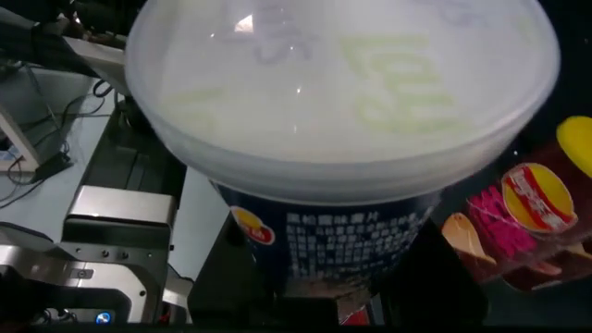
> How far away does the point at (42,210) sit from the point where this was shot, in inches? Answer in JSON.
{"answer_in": 45.3}
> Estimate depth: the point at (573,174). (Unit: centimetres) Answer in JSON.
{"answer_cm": 18.9}
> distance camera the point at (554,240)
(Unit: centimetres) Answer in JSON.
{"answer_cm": 20.1}
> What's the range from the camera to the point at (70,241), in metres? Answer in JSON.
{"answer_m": 0.407}
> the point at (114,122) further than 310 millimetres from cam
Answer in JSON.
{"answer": true}
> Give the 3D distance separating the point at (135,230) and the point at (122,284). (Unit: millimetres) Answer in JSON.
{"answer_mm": 71}
